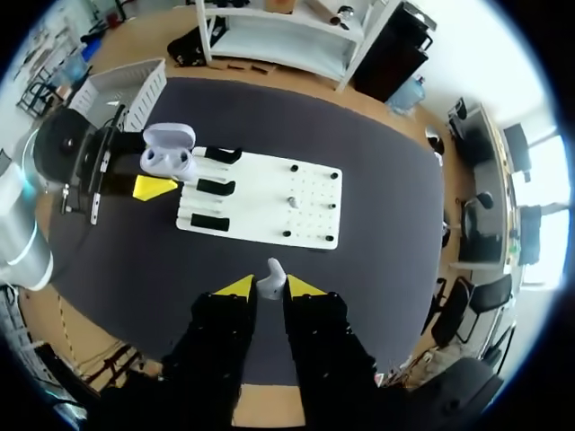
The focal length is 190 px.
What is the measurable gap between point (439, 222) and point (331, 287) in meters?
0.389

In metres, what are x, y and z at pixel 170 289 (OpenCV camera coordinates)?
(-0.200, 0.151, 0.295)

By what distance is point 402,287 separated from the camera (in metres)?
0.354

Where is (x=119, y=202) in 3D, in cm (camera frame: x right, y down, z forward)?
(-33.3, -1.5, 30.0)

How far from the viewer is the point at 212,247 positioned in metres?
0.318

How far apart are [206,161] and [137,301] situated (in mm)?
324

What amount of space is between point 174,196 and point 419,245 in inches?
22.27

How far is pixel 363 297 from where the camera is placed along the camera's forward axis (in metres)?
0.339

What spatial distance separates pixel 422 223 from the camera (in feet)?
1.265

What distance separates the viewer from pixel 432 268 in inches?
14.74

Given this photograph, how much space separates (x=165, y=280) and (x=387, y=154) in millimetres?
559

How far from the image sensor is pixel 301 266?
33.3 cm

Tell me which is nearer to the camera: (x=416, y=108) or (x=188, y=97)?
(x=188, y=97)

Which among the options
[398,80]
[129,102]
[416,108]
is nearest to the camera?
[129,102]

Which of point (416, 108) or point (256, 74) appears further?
point (416, 108)

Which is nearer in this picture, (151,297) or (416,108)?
(151,297)

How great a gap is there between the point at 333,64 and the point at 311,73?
21.9cm

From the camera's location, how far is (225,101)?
361 millimetres

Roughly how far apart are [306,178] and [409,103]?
1674 millimetres

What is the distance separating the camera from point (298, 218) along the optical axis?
1.110 ft

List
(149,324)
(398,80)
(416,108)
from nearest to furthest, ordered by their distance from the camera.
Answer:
(149,324)
(398,80)
(416,108)

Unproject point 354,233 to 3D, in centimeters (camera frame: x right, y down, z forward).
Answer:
(15.5, 4.7, 35.5)

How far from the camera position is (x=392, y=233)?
0.368 m
